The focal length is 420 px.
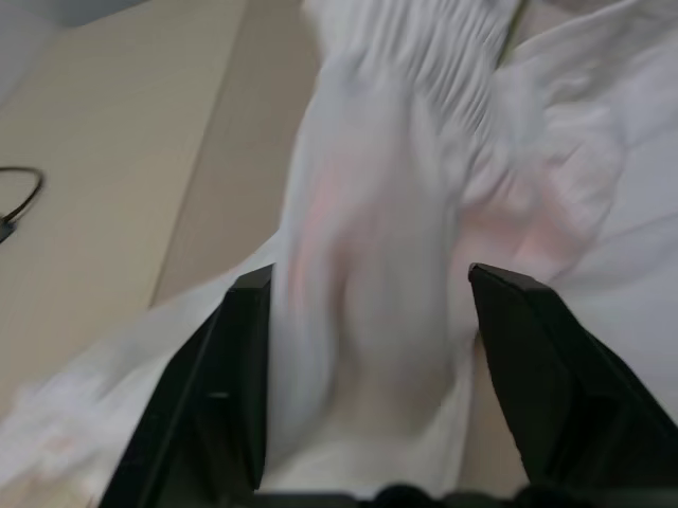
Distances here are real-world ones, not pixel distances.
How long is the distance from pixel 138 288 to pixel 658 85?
34.4 cm

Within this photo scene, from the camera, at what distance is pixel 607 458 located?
64mm

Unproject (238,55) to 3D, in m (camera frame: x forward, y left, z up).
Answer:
(0.456, 0.105, 0.221)

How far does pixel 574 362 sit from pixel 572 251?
0.144m

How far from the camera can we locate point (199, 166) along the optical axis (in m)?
0.357

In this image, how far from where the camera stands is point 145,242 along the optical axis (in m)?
0.324

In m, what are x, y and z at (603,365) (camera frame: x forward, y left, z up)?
(0.066, -0.044, -0.018)

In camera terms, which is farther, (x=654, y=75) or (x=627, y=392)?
(x=654, y=75)

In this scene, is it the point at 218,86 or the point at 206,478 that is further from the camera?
the point at 218,86

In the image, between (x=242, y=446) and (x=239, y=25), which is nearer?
(x=242, y=446)

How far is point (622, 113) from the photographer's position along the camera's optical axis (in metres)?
0.218

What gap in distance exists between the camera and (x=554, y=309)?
0.075m

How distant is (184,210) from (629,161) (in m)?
0.297

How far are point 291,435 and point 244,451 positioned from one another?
0.011 metres

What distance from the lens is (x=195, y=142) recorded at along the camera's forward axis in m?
0.383

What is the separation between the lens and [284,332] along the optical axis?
0.251ft

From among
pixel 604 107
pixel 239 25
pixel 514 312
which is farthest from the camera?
pixel 239 25

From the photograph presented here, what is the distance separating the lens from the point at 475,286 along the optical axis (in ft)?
0.298

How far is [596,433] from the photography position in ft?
0.211

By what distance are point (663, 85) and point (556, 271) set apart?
5.01 inches

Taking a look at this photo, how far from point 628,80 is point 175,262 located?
30.3 cm

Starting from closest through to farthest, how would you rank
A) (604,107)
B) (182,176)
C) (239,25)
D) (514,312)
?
(514,312) < (604,107) < (182,176) < (239,25)

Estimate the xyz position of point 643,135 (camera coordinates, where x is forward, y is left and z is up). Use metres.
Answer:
(0.213, -0.163, 0.063)
